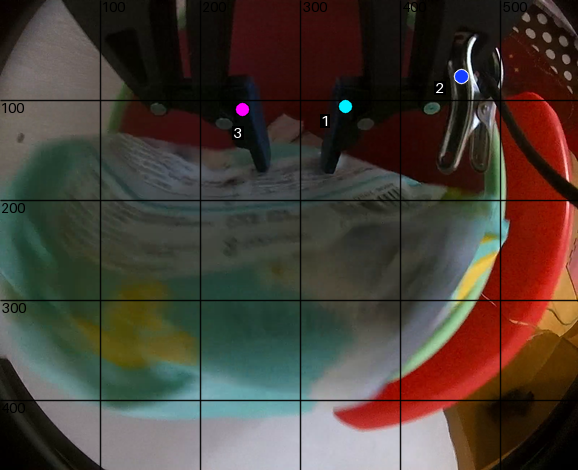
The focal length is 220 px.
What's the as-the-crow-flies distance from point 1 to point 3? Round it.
4 cm
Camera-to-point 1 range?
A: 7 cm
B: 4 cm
A
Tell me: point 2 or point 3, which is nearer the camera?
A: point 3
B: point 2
B
